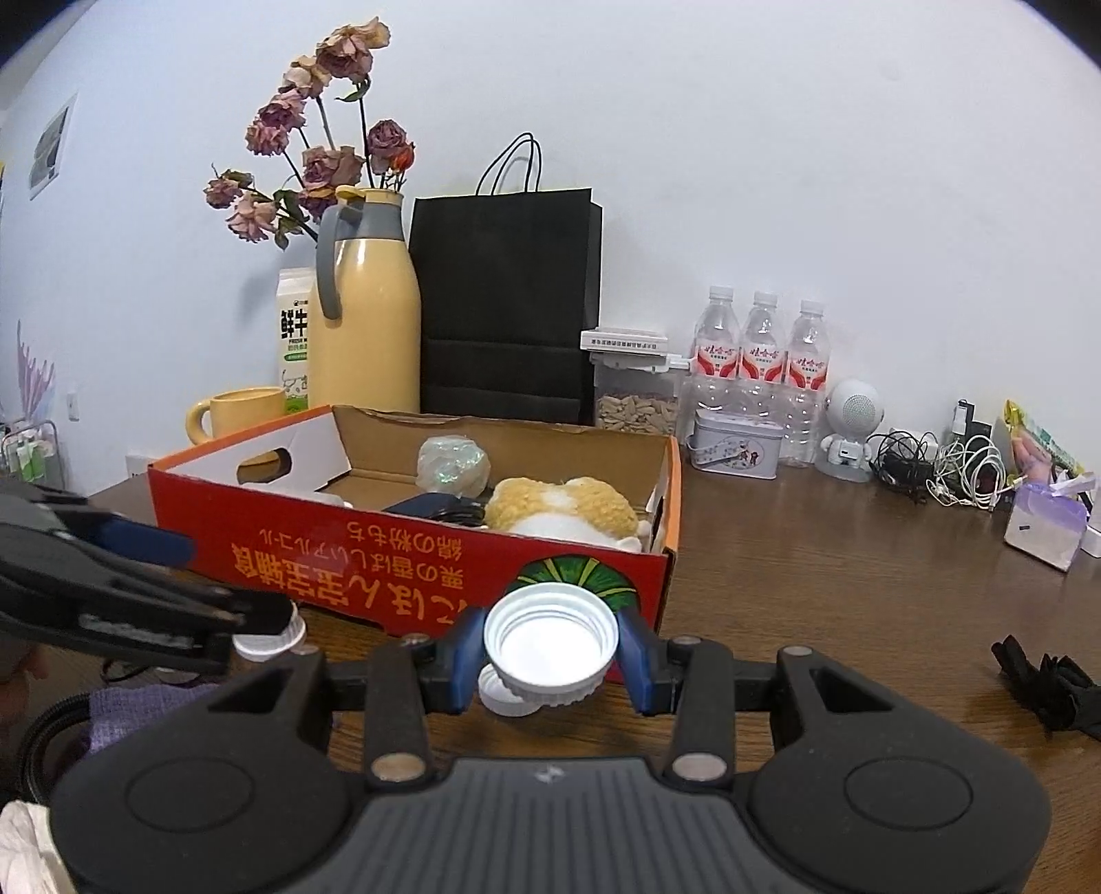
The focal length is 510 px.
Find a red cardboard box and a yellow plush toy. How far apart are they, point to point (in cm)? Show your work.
Red cardboard box: pixel (407, 575), depth: about 22.9 cm
Yellow plush toy: pixel (583, 510), depth: about 29.7 cm
Difference across the image: about 9.0 cm
Depth difference = 29.7 - 22.9 = 6.8 cm
Total distance = sqrt(difference across the image^2 + depth difference^2) = sqrt(9.0^2 + 6.8^2) = 11.3 cm
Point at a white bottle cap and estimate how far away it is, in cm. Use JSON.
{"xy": [552, 637], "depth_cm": 13.7}
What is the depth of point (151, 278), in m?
0.853
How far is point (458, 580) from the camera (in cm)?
22.3
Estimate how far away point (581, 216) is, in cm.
53.9
